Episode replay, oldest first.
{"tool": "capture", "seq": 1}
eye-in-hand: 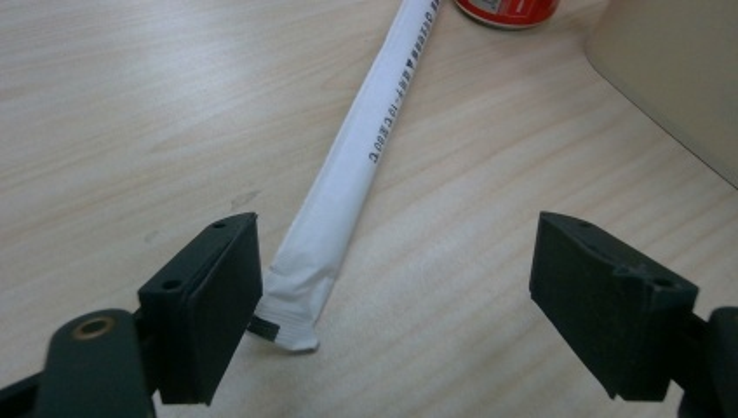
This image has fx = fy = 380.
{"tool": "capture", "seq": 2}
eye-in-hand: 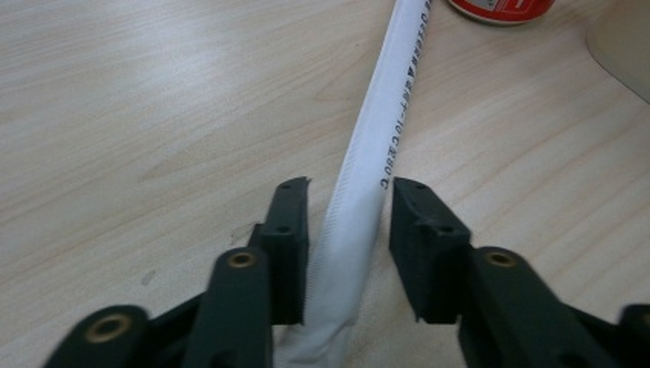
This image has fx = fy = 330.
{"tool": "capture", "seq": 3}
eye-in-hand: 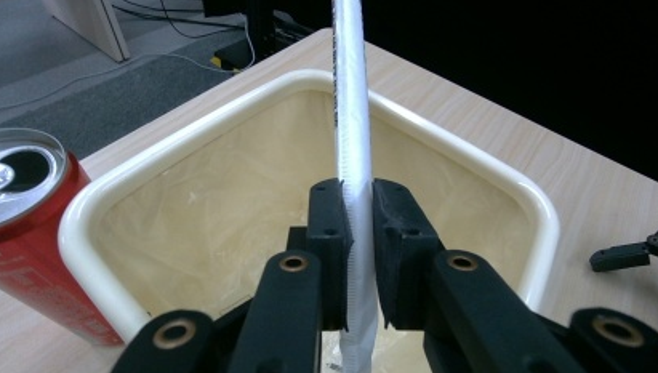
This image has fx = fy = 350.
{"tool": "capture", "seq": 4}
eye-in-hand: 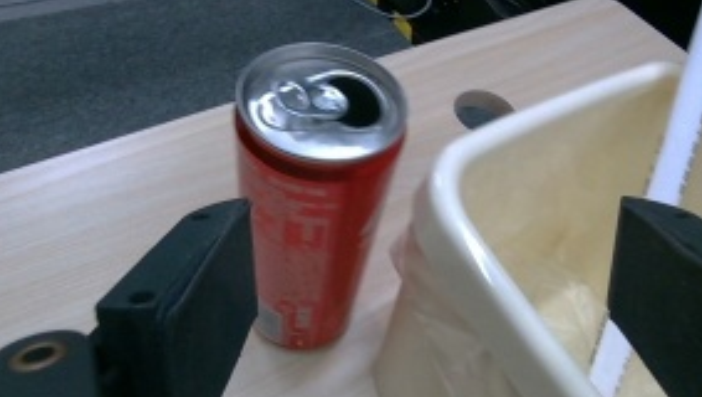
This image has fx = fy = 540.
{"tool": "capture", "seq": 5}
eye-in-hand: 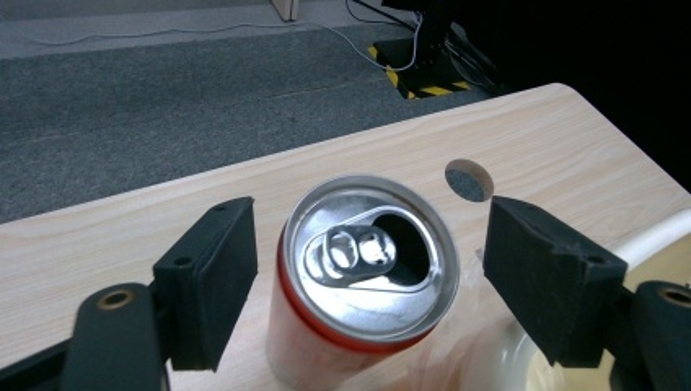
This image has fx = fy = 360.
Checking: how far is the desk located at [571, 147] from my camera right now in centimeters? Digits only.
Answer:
38.9
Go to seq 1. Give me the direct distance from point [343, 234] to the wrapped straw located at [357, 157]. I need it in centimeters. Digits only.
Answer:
2.8
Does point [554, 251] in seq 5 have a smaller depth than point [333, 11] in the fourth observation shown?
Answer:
Yes
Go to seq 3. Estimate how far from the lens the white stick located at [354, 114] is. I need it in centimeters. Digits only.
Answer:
12.6
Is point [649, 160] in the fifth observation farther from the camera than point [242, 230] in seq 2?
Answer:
Yes
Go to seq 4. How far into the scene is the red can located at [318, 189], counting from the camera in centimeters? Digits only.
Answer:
16.7
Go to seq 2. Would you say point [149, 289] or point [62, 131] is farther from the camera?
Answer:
point [62, 131]
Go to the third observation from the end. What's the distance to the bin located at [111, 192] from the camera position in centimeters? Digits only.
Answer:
13.1
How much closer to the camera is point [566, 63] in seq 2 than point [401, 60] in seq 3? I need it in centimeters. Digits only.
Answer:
33.3
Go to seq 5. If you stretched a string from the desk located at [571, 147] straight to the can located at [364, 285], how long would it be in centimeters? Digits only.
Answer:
38.6
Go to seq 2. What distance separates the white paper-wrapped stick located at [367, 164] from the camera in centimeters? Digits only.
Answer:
10.4
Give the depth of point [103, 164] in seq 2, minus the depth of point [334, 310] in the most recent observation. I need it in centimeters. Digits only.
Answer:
2.7
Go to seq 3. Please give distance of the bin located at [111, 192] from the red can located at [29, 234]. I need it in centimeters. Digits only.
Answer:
3.7
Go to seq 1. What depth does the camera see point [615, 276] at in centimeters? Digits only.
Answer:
6.9
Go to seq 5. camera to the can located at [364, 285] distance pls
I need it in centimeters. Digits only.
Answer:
10.1
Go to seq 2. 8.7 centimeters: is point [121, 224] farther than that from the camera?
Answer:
Yes
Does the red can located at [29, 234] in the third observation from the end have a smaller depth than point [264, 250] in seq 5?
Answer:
Yes
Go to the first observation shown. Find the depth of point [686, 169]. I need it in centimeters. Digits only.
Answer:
15.5
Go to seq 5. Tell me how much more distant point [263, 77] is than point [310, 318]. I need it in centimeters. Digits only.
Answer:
117.9
